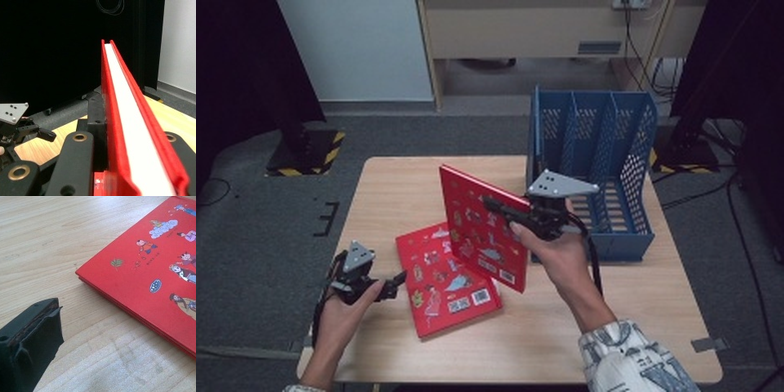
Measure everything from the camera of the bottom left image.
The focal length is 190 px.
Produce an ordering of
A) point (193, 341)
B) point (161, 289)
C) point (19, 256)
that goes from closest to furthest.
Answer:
point (193, 341) → point (161, 289) → point (19, 256)

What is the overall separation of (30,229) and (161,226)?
177 mm

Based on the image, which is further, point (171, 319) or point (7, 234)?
point (7, 234)

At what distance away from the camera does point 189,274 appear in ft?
0.52

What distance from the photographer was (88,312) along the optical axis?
0.579ft

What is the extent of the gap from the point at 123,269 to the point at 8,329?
0.12m

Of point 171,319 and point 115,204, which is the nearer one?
point 171,319

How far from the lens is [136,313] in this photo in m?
0.15

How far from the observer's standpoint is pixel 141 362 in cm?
14.2

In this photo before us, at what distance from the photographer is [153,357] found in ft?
0.47

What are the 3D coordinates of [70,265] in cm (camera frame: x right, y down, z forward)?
(-3.0, -3.2, 21.8)

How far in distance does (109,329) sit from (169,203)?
176 mm

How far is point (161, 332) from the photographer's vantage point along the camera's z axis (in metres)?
0.14

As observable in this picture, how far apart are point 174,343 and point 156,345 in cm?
1.8

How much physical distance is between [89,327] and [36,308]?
89 millimetres

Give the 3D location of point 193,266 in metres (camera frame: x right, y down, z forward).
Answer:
(0.087, -0.025, 0.161)

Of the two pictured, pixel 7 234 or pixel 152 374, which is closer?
pixel 152 374

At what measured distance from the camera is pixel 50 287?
0.663ft

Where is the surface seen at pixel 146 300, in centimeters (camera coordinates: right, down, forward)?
(4.0, 0.5, 15.1)

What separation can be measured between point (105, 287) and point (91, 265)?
0.105ft

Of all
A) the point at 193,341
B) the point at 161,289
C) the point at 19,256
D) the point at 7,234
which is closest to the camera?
the point at 193,341

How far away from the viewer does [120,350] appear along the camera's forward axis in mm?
151

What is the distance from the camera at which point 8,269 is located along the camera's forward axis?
22.7 cm
